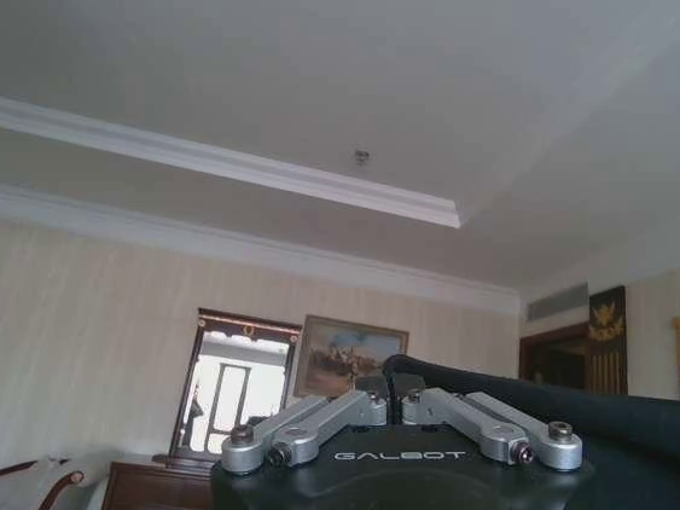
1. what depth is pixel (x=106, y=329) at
Approx. 318 centimetres
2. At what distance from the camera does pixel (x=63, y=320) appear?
Approx. 314 centimetres
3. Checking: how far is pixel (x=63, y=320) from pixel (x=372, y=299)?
Approx. 209 centimetres
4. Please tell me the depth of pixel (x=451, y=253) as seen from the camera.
Approx. 325 centimetres
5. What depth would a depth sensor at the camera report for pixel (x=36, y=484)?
Approx. 243 centimetres
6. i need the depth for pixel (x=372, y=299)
Approx. 358 centimetres
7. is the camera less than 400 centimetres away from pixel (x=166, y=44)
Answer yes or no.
Yes
